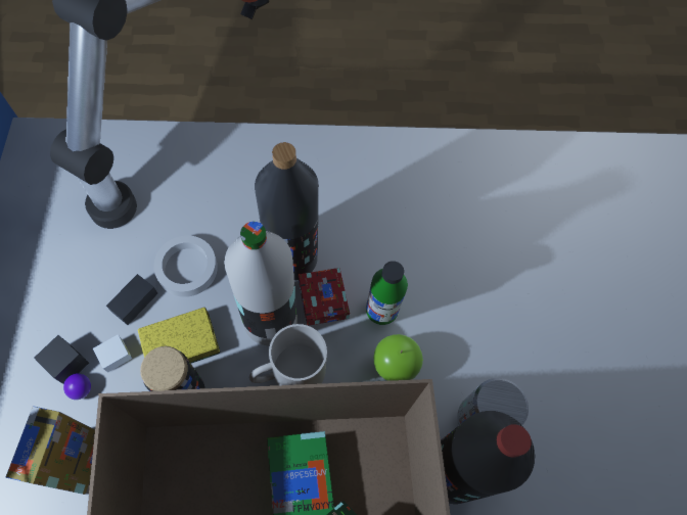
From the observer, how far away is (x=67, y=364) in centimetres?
89.6

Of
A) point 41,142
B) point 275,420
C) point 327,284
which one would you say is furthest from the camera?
point 41,142

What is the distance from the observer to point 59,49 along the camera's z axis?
7.542 feet

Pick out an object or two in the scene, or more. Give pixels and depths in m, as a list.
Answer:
- box (53, 452): 0.739 m
- mug (294, 358): 0.963 m
- block (112, 354): 0.930 m

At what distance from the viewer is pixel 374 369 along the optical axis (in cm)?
96.6

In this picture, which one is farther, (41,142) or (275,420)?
(41,142)

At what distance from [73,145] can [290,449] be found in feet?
1.796

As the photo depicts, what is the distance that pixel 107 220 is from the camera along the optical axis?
3.346 ft

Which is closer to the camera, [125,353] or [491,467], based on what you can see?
[491,467]

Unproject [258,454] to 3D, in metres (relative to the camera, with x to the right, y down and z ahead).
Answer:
(-0.127, 0.293, 0.900)

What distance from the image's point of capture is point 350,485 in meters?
0.889

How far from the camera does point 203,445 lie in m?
0.901

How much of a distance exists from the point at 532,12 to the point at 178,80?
4.615 ft

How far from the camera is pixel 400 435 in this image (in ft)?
3.026

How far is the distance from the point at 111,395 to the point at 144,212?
439mm

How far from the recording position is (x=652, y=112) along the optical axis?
89.49 inches

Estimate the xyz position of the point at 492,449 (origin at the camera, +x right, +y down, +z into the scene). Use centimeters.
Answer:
(15.4, 20.0, 64.9)

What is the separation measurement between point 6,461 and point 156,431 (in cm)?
22.6
